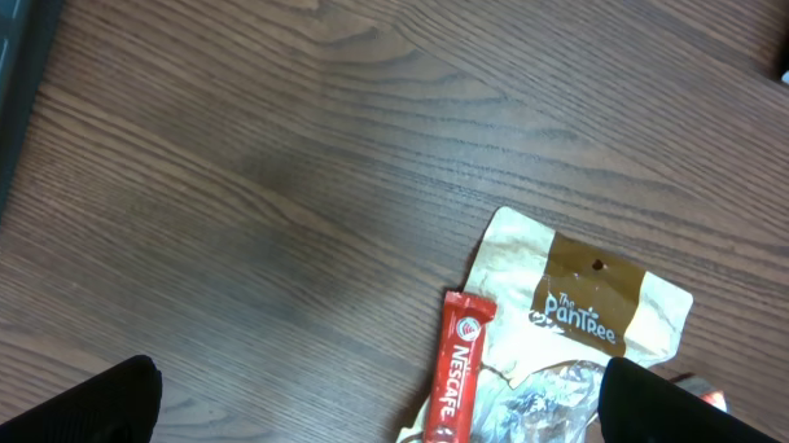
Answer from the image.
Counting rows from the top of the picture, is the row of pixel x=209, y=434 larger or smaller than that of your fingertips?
The row number is larger for pixel x=209, y=434.
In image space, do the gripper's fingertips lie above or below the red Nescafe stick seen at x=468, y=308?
The gripper's fingertips appear below the red Nescafe stick seen at x=468, y=308 in the shot.
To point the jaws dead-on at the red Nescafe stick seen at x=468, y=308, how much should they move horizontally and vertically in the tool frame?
The gripper should go 6.1 cm right and 9.5 cm down.
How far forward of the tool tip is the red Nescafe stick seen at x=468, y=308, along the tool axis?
That'd be 15.5 cm.
